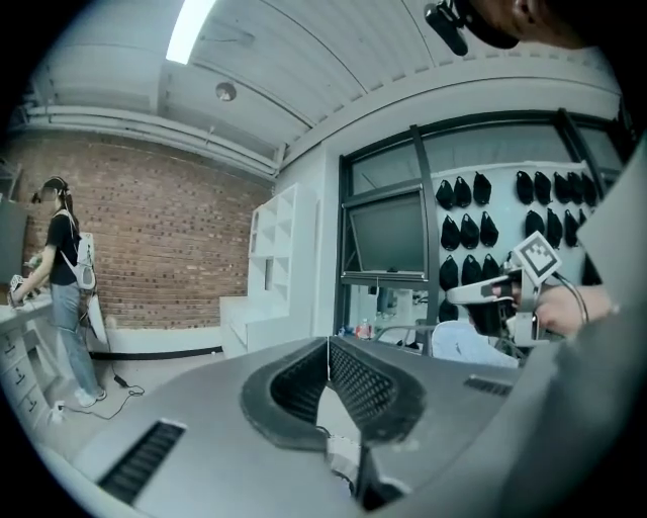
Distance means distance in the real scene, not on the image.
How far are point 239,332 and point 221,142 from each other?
1.979 metres

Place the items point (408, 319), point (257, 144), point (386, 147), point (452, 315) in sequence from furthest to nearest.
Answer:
point (257, 144) → point (386, 147) → point (408, 319) → point (452, 315)

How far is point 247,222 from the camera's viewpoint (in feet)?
6.444

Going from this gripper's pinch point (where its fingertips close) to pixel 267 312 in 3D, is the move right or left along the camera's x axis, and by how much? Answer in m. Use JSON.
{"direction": "left", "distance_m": 0.512}

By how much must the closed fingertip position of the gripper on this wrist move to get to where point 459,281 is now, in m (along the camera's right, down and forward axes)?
(1.016, 0.117, 0.832)

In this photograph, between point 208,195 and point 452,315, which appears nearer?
point 452,315

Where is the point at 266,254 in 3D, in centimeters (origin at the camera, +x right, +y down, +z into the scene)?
(-62.3, -5.4, 153.6)

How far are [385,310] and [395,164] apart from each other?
156.3cm

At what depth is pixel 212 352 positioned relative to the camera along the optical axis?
4.832 ft

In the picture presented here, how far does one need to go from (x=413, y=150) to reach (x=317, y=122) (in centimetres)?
116.4

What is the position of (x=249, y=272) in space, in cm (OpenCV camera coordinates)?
(-99.2, 16.9, 184.7)

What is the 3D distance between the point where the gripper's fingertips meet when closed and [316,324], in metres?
1.395

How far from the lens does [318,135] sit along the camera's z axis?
154.2 centimetres

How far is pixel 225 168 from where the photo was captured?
168.8cm

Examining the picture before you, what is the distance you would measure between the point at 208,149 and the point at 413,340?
3.029m

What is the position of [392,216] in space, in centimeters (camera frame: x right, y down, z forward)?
(66.6, -43.5, 141.6)

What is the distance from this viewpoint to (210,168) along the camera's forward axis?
1533 mm

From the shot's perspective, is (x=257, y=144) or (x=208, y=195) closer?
(x=208, y=195)

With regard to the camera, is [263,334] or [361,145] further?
[361,145]

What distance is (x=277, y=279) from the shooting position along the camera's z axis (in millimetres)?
1362

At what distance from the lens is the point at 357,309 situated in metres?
1.683

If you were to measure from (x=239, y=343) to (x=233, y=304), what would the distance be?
40.1 cm

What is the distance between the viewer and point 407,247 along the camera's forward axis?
4.460 ft

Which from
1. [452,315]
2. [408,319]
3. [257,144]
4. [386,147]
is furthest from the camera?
[257,144]

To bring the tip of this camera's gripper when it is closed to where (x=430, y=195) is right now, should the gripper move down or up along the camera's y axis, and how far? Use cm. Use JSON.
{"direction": "up", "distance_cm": 56.6}

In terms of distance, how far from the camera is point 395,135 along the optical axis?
1274mm

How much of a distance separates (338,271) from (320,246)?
0.346 m
